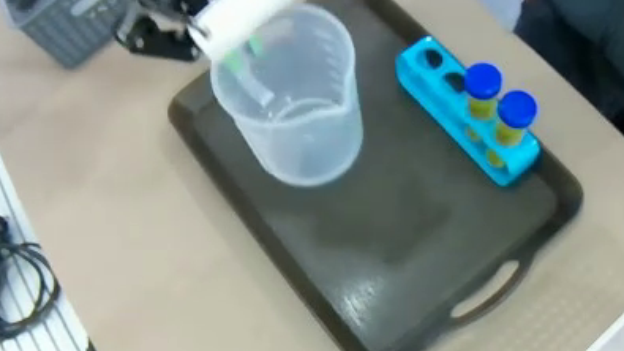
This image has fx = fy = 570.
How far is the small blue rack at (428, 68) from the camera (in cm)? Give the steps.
Actual size ≈ 17.3 cm
Edge pixels: (405, 50), (525, 170)
Apparent size = √((525 - 405)² + (170 - 50)²) = 170 px
Distance = focal length · actual size / apparent size = 570 · 17.3 / 170 = 58.0 cm
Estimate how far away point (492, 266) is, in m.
0.56
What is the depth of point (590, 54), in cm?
69.6
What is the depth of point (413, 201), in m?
0.59
